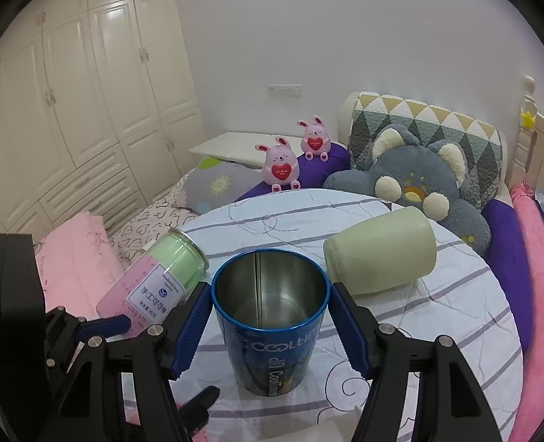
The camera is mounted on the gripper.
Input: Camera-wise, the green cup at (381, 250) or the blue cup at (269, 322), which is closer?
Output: the blue cup
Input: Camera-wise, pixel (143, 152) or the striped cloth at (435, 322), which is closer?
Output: the striped cloth at (435, 322)
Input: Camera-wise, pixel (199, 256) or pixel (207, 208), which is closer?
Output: pixel (199, 256)
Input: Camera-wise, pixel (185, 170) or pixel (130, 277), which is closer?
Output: pixel (130, 277)
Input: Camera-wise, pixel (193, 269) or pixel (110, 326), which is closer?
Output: pixel (110, 326)
